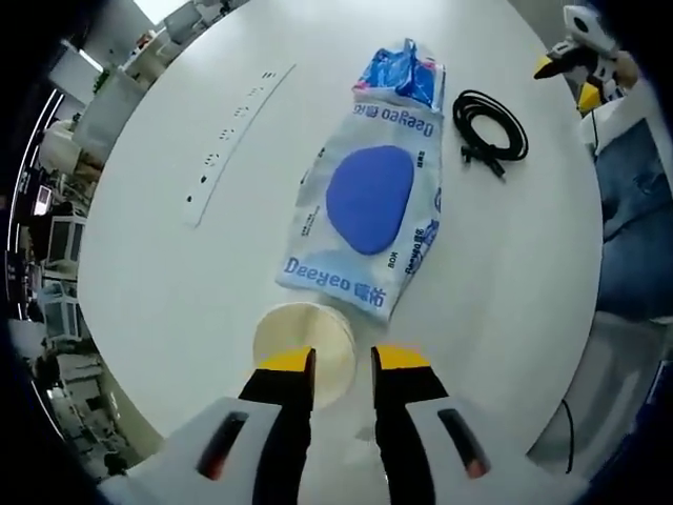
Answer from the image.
(1) What depth would a depth sensor at the camera report for the white round table near column 158, row 263? Give it in centimeters.
Solution: ~23.8 cm
(2) distance camera the blue patterned pouch near column 402, row 72
Give it in centimeters.
Solution: ~19.9 cm
(3) Tell me the distance between the camera and the white power strip near column 224, row 145. Give it in centimeters.
Solution: ~24.7 cm
(4) how far is the white power strip near column 224, row 145 from the white round table near column 158, row 263 in real life
Give it in centimeters.
Solution: ~19.4 cm
(5) Can you tell if the surface at column 337, row 260 is more than 40 cm away from the camera?
Solution: no
(6) Compute the depth of the white-and-blue wipes pack near column 368, row 200 in camera coordinates. Give it in centimeters.
Solution: ~19.8 cm
(7) Where along the depth axis is the surface at column 448, row 265, counting from the camera? Give it in centimeters.
Solution: ~19.4 cm
(8) Depth reading at the surface at column 240, row 203? Give it in centimeters.
Solution: ~23.0 cm
